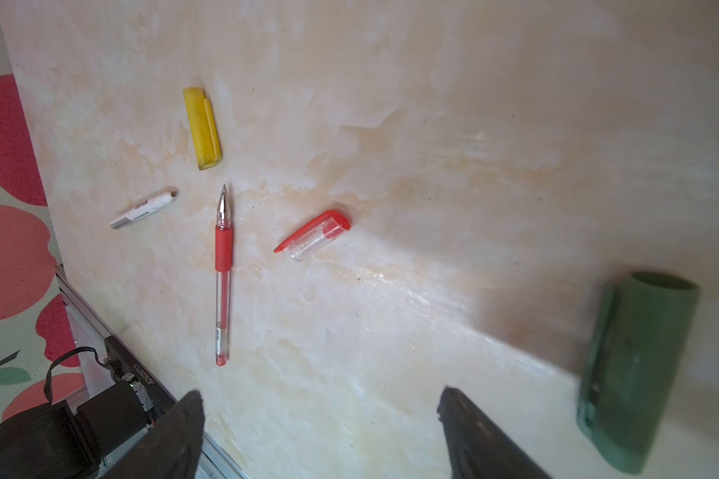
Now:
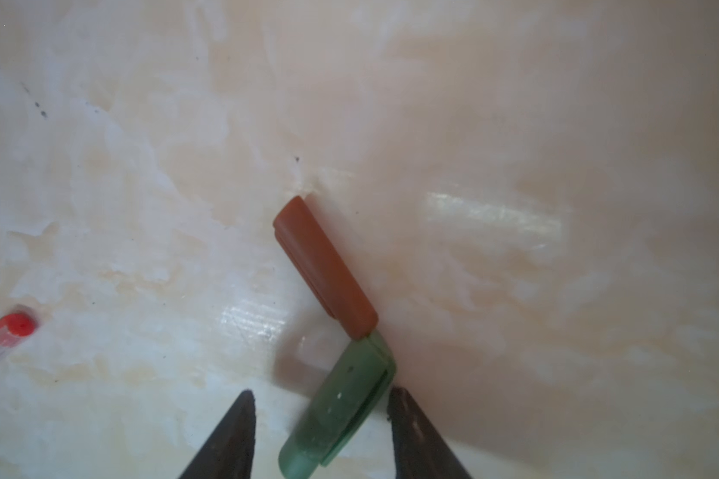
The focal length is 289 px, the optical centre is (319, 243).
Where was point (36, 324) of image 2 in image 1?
[351, 221]
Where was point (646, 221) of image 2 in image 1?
out of view
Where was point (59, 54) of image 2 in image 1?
out of view
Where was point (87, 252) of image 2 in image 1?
[436, 140]
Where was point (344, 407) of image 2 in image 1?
moved
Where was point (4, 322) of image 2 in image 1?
[328, 217]
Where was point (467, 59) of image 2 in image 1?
out of view
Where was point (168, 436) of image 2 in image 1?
[491, 353]
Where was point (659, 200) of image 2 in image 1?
out of view
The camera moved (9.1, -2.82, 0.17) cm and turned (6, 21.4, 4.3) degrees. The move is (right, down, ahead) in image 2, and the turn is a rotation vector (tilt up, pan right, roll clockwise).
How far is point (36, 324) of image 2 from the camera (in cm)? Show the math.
Match in image 1: (351, 221)
Lens distortion: small
Corrected for the turn = (351, 221) rotated by (-6, -21.4, -4.3) degrees = (241, 253)
Parallax in x = 241 − 36 = 205 px
Pixels from centre = 241 − 319 = -78 px
Depth = (focal length × move right − pixels from centre × move ahead) ÷ parallax = (289 × 9.1 − (-78) × 0.17) ÷ 205 = (2629.9 − (-13.26)) ÷ 205 = 2643.16 ÷ 205 = 12.9 cm
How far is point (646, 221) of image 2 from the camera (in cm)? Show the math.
Match in image 1: out of view, so can't triangulate
Depth by eye ≈ 7.4 cm
